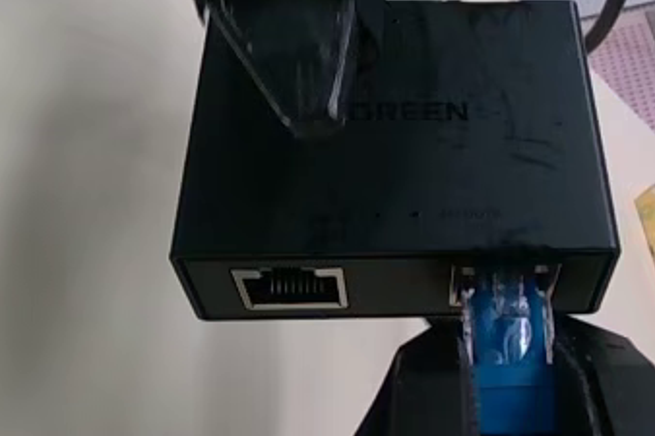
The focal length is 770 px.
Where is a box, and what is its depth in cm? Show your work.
Pixel: (398, 142)
Opposite edges: (186, 162), (604, 157)
Apparent size = sqrt((604 - 186)^2 + (162 - 157)^2) = 418 px
Real size: about 5.9 cm
Depth = focal length * real size / apparent size = 770 * 5.9 / 418 = 10.9 cm
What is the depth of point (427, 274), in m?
0.11
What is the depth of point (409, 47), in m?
0.12
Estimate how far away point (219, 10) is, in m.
0.09
